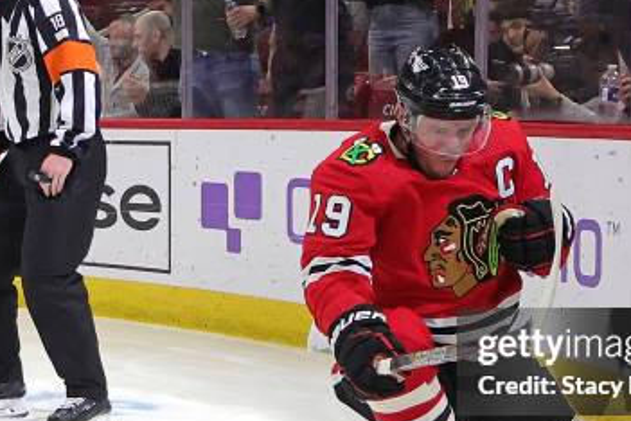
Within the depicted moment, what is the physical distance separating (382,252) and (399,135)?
0.23 m

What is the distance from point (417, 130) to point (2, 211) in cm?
273

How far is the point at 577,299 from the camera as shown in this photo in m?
7.98

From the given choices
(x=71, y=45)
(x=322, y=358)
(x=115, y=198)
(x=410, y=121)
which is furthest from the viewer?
(x=115, y=198)

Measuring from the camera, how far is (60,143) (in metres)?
7.14

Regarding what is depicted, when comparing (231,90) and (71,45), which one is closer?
(71,45)

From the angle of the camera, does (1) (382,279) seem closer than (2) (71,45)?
Yes

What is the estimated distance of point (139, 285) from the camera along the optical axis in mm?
11649

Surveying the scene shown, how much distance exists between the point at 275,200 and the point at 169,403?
6.89ft

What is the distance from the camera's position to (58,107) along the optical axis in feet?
23.6

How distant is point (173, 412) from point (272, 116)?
9.95ft

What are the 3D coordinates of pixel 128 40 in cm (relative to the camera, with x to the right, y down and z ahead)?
(-76, -69, 1242)

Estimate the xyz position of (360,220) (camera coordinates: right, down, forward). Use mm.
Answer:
(77, 17, 5203)

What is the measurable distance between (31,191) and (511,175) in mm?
2030

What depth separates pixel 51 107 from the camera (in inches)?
290

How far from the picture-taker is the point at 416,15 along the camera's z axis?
1032 centimetres

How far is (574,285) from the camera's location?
800cm

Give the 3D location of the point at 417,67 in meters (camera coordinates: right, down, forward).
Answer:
(0.17, -0.24, 5.12)

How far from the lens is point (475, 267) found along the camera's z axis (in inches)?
218

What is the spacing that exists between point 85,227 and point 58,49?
44cm

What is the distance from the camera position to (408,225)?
5416 millimetres

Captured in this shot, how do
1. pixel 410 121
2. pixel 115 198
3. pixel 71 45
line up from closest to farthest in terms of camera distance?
pixel 410 121 → pixel 71 45 → pixel 115 198

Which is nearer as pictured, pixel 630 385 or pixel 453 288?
pixel 453 288
